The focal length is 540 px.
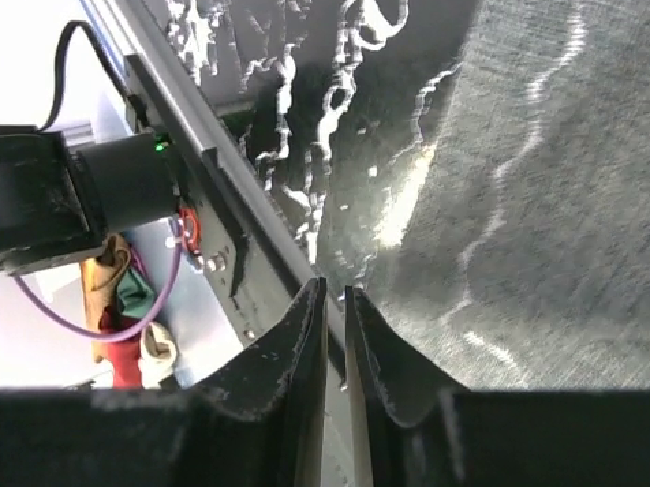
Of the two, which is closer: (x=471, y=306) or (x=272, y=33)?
(x=471, y=306)

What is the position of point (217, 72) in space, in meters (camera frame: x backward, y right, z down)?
(-0.293, -0.059, -0.094)

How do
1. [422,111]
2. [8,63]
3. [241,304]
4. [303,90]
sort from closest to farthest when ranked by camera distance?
1. [422,111]
2. [303,90]
3. [241,304]
4. [8,63]

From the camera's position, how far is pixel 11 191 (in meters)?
0.307

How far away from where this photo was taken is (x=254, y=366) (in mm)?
88

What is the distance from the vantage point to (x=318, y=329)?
12.2 centimetres

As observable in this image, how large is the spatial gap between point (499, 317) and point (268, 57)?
0.151 m

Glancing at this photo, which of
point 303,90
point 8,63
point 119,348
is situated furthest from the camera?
point 119,348

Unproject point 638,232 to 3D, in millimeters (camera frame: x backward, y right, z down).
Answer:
(-117, 70, -2)

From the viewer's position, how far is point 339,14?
7.19 inches

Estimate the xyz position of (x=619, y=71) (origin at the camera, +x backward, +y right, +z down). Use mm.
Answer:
(-108, 62, -36)

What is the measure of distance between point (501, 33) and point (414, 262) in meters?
0.088

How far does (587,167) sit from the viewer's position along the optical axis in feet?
0.401

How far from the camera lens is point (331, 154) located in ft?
0.715

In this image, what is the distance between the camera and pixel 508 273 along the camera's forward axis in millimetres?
155

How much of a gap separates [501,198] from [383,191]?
0.056m

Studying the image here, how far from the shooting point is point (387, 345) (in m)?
0.098

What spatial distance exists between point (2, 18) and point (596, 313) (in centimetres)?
62.7

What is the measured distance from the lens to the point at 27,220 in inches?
12.18

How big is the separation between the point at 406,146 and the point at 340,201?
0.054 meters

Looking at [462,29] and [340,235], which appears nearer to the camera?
[462,29]

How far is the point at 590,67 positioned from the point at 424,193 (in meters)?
0.071

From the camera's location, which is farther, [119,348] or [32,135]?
[119,348]
